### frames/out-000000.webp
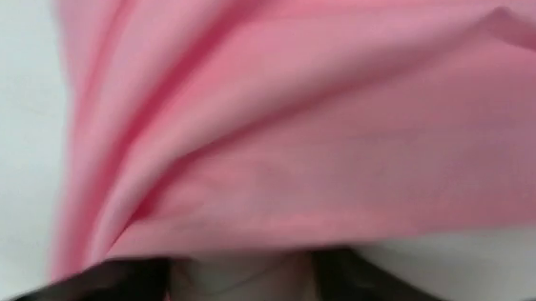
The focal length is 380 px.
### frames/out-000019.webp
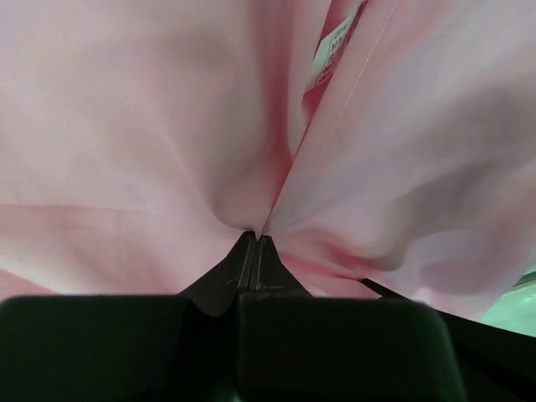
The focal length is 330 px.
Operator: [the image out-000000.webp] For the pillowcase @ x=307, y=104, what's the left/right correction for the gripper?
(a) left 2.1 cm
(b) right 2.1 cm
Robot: b
